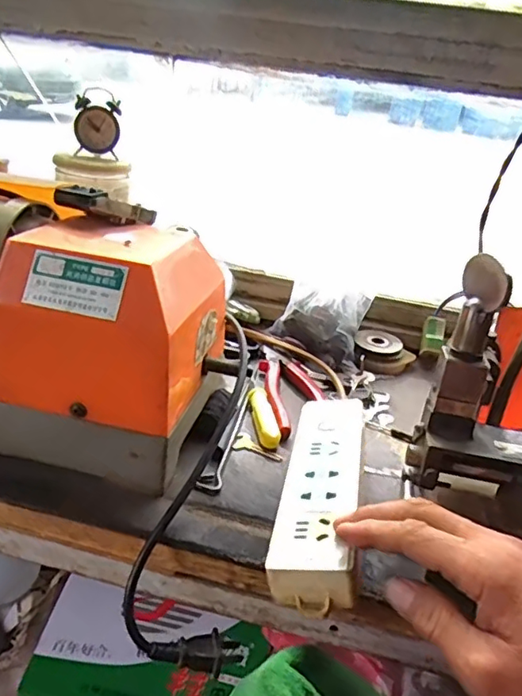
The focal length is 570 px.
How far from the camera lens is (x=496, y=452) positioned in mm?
350

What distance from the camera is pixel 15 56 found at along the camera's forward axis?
63.0 cm

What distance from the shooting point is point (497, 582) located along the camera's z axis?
0.26 metres

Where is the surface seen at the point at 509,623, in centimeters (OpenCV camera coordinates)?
(11.3, 12.5, 25.9)

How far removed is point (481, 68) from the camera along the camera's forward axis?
537 mm

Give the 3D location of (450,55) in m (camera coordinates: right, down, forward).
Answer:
(0.180, -0.278, 0.540)

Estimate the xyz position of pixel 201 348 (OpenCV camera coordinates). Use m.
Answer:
(-0.047, 0.000, 0.450)

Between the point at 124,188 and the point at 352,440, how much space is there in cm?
37.4

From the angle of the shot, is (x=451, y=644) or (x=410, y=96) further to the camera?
(x=410, y=96)

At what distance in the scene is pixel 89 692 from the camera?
0.55 meters

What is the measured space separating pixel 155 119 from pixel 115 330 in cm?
38.6

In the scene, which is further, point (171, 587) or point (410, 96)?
point (410, 96)

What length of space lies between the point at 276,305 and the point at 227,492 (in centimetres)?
32.1

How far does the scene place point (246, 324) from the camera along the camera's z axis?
2.221ft

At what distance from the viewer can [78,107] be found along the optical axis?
23.50 inches

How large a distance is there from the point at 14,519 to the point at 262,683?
0.21m

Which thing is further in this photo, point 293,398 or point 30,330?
point 293,398

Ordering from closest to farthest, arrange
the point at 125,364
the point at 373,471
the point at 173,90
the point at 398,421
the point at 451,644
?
the point at 451,644
the point at 125,364
the point at 373,471
the point at 398,421
the point at 173,90

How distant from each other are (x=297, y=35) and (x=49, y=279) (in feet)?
1.22

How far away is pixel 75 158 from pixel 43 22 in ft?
0.48

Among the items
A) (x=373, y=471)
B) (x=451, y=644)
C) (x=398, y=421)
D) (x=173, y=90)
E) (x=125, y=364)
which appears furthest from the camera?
(x=173, y=90)

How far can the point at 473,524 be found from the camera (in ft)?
1.01

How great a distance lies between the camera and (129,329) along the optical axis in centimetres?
36.9
